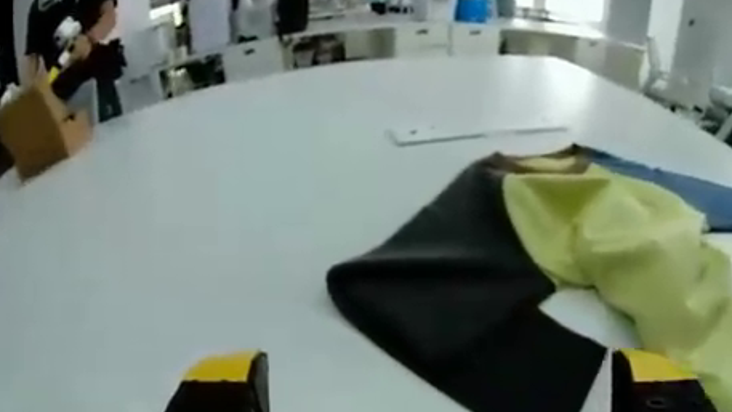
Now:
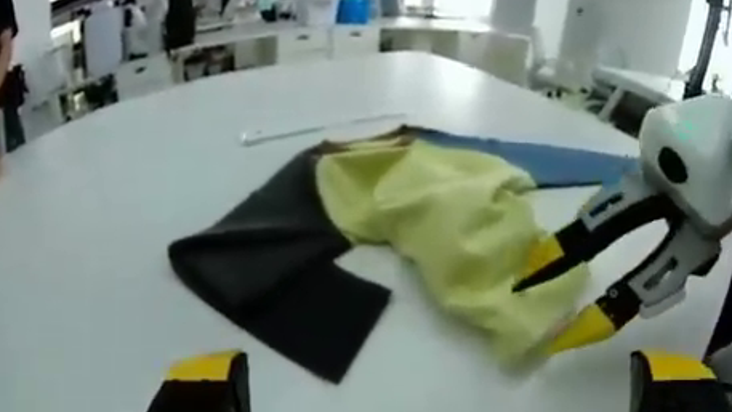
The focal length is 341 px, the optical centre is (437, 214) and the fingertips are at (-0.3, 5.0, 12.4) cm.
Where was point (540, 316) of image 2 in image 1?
out of view
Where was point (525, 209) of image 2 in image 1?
[723, 260]
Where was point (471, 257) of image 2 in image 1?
[696, 319]
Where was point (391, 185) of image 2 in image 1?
[599, 222]
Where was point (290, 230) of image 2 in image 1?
[482, 263]
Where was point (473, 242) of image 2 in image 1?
[693, 300]
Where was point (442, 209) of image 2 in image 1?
[669, 260]
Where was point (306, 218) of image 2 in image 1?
[497, 250]
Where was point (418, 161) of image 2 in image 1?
[618, 194]
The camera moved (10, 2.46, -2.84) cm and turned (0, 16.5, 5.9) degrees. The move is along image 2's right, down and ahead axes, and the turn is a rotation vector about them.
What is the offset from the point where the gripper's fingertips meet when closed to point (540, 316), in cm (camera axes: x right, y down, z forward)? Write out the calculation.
In image 1: out of view, so can't triangulate
Estimated depth ≈ 23.4 cm
Right of the camera ≈ 7.6 cm
Down from the camera ≈ 7.5 cm
From the fingertips = (right, down, depth) − fingertips = (7.6, 7.5, 23.4) − (-0.3, 5.0, 12.4) = (7.9, 2.5, 11.0) cm
Between the fingers? no
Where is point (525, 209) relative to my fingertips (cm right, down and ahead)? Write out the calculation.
In image 1: (723, 260)
Lens distortion: too large to triangulate
Estimated depth ≈ 28.9 cm
Right of the camera = (x − centre x) × depth ÷ focal length = (525 − 437) × 28.9 ÷ 341 = 7.5 cm
Down from the camera = (y − centre y) × depth ÷ focal length = (209 − 214) × 28.9 ÷ 341 = -0.4 cm
From the fingertips = (right, down, depth) − fingertips = (7.5, -0.4, 28.9) − (-0.3, 5.0, 12.4) = (7.8, -5.4, 16.5) cm
Between the fingers? no
